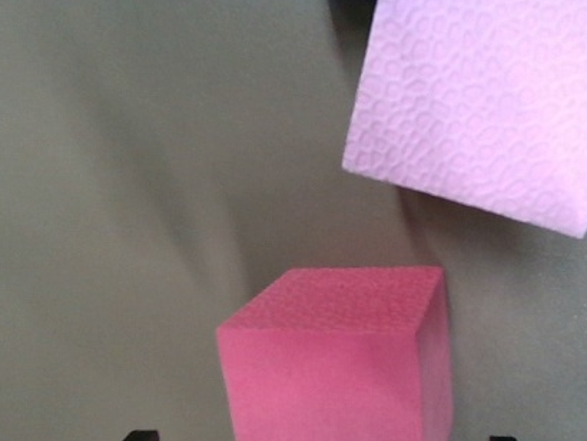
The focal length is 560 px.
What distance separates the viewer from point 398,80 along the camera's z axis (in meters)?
0.128

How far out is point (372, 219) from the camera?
0.663 feet

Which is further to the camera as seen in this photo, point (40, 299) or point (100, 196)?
point (40, 299)

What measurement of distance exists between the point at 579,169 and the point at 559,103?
0.050 ft

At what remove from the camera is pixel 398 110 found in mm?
129

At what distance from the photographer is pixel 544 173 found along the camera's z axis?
120 millimetres

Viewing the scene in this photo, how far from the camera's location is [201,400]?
0.246 metres

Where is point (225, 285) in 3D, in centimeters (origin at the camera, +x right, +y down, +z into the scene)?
(-2.7, 2.7, 23.0)

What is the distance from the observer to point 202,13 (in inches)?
8.27

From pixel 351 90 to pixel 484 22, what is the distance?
0.263 ft

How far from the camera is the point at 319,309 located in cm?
16.9

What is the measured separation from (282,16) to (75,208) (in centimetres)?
12.1

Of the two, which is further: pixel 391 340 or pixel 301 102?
pixel 301 102

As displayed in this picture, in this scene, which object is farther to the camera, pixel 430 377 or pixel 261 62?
pixel 261 62

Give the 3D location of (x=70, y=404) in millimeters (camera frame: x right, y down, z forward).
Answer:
(-105, 88, 273)

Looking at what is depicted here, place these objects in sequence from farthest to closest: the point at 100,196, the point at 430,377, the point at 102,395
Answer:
the point at 102,395 → the point at 100,196 → the point at 430,377

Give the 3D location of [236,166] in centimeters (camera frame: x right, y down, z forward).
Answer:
(-2.1, -2.0, 21.7)

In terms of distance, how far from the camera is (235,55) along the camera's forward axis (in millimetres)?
209

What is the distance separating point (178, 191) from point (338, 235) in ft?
0.222

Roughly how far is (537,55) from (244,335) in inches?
4.18

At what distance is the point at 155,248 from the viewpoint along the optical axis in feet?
0.779

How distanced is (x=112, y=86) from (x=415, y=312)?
0.150 meters

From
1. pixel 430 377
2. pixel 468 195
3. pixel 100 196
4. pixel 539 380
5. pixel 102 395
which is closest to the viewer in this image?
pixel 468 195
